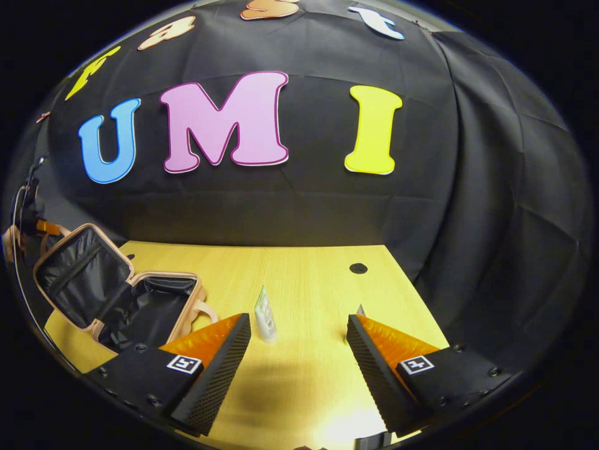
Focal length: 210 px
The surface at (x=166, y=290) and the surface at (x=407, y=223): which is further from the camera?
The surface at (x=407, y=223).
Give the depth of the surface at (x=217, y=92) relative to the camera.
0.374 m.
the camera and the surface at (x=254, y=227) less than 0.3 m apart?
Nope.
